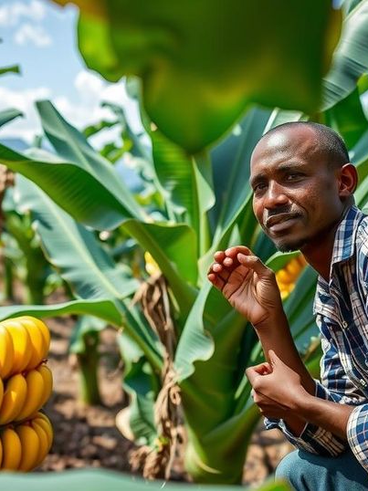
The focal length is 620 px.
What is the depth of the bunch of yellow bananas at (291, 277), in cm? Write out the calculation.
Edges: (303, 257), (281, 297)
Real span ≈ 15.1 cm
Apparent span = √((303 − 281)² + (297 − 257)²) = 46 px
Distance = focal length × real span ÷ apparent span = 620 × 15.1 ÷ 46 = 203.5 cm
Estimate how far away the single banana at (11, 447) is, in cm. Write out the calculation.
Edges: (11, 428), (12, 471)
Real span ≈ 8.5 cm
Apparent span = √((12 − 11)² + (471 − 428)²) = 43 px
Distance = focal length × real span ÷ apparent span = 620 × 8.5 ÷ 43 = 122.6 cm
